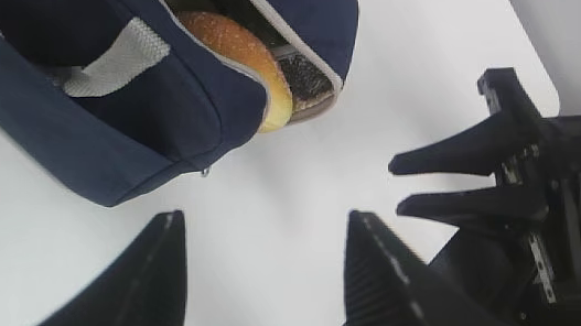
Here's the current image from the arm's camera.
- Say the robot moves its gripper 6.8 cm forward in the direction it's pointing. Would the fingertips end up past where they'd be level with the grey strap at pixel (139, 49)?
- no
- Based on this camera view, which vertical direction (down or up) decreases the gripper's distance from the grey strap at pixel (139, 49)?
- up
- Should the gripper move right or left so that it ends up farther from the grey strap at pixel (139, 49)?
- right
